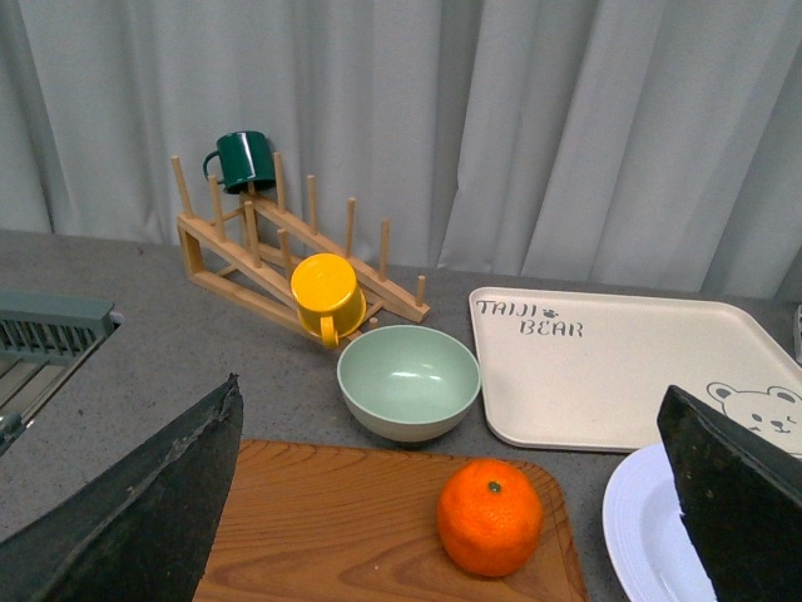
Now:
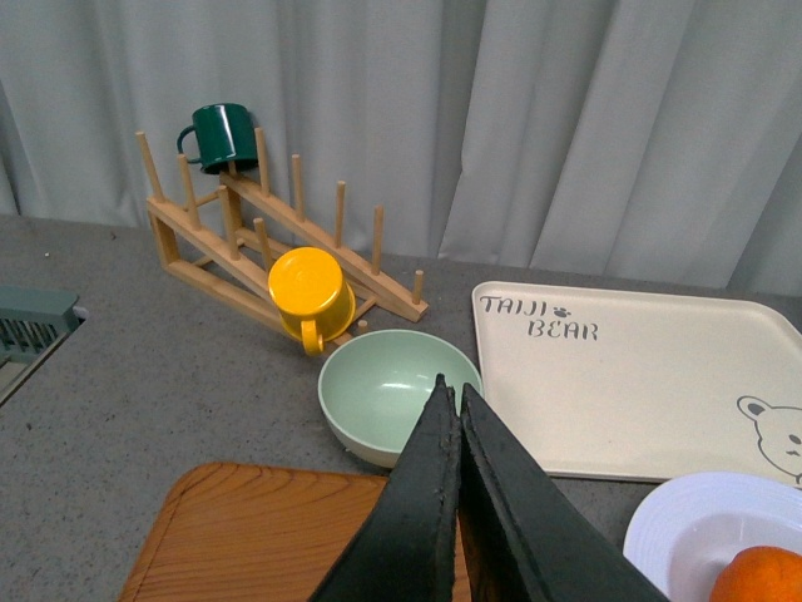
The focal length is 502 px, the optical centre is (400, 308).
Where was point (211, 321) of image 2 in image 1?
[234, 324]
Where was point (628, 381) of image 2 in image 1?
[610, 371]
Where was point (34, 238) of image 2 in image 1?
[68, 254]
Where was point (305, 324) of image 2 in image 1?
[323, 320]
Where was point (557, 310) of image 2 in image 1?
[545, 311]
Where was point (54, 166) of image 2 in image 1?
[88, 188]
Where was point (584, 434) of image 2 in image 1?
[571, 415]
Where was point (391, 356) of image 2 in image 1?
[399, 349]
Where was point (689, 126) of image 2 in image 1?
[658, 146]
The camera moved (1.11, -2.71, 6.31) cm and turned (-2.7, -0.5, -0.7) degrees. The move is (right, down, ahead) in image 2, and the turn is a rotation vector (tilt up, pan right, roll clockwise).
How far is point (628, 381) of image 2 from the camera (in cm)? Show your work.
In image 1: (610, 371)
Lens distortion: small
With the camera's turn undone = (610, 371) rotated by (2.7, 0.5, 0.7) degrees = (613, 350)
Parallax in y = 350 − 381 = -31 px
Pixels from centre = 350 − 308 = 42 px
Depth = (focal length × move down − pixels from centre × move ahead) ÷ parallax = (502 × (-2.71) − 42 × 6.31) ÷ (-31) = (-1360.42 − 265.02) ÷ (-31) = -1625.44 ÷ (-31) = 52.4 cm
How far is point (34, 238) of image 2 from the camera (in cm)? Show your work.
In image 1: (68, 254)
Lens distortion: small
With the camera's turn undone = (68, 254) rotated by (2.7, 0.5, 0.7) degrees = (73, 226)
Parallax in x = 73 − 34 = 39 px
Pixels from centre = 73 − 400 = -327 px
Depth = (focal length × move right − pixels from centre × move ahead) ÷ parallax = (502 × 1.11 − (-327) × 6.31) ÷ 39 = (557.22 − (-2063.37)) ÷ 39 = 2620.59 ÷ 39 = 67.2 cm
